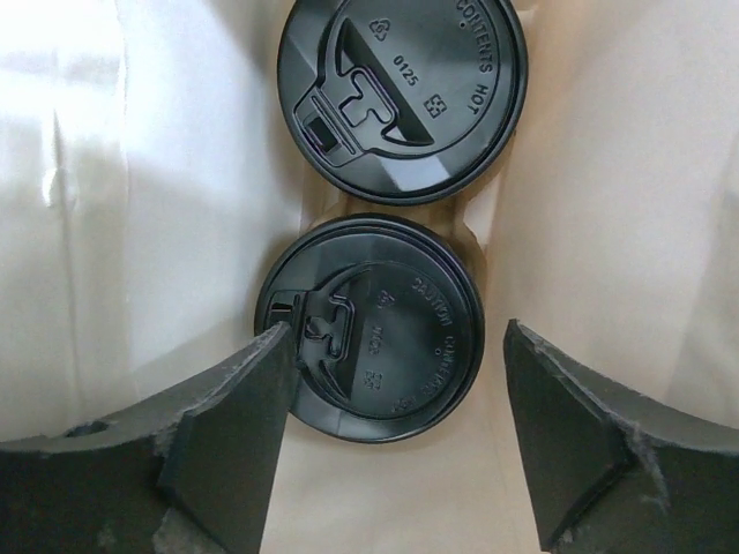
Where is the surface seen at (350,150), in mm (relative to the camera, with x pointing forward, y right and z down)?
(172, -6, -43)

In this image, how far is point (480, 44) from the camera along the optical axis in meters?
0.159

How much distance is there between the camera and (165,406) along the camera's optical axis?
8.9cm

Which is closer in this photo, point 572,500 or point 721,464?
point 721,464

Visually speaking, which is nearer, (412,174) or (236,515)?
(236,515)

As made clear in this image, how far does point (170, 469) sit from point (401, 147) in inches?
5.05

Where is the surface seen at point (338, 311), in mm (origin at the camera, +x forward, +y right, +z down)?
(176, -10, 12)

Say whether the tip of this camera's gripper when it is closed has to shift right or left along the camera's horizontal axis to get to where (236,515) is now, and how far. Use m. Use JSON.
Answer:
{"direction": "left", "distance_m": 0.035}

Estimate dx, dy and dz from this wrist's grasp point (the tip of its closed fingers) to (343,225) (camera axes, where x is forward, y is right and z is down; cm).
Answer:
(2.0, -1.7, -3.4)

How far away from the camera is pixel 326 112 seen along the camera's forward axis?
171 mm

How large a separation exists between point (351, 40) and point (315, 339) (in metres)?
0.101

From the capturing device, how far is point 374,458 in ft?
0.728

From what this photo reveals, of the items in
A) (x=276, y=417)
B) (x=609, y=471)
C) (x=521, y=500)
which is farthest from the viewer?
(x=521, y=500)

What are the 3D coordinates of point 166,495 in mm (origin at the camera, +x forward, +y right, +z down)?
(70, -28, 30)

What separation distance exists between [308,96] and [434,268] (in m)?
0.072

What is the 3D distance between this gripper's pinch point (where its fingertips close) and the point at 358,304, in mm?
29

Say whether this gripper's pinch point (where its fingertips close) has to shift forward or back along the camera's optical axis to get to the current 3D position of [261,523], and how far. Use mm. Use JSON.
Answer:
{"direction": "back", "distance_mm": 34}

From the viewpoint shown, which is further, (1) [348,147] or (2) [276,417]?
(1) [348,147]

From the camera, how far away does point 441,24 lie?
0.521 feet

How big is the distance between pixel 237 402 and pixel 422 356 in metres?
0.087

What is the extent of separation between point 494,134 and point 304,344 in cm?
9.8

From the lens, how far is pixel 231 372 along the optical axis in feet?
0.344

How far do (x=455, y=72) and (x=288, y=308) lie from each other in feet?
0.322

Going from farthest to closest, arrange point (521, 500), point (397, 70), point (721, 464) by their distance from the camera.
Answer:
point (521, 500)
point (397, 70)
point (721, 464)

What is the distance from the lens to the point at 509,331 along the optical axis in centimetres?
14.2

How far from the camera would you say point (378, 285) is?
0.171 meters

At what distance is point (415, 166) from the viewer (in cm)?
17.1
